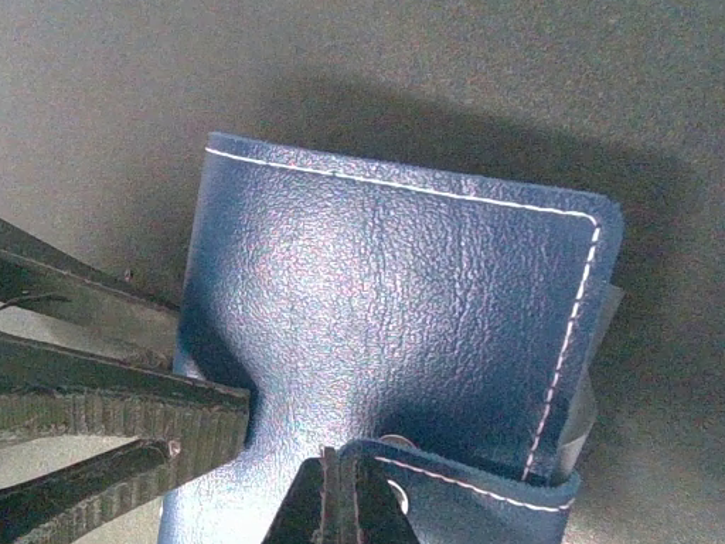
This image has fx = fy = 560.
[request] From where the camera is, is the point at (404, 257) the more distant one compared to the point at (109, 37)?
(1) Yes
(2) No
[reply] 2
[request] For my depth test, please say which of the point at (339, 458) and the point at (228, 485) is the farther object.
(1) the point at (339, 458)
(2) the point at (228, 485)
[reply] 2
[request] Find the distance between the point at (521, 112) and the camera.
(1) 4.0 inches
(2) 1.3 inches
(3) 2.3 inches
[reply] 1
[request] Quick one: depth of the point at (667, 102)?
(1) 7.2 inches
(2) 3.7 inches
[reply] 2
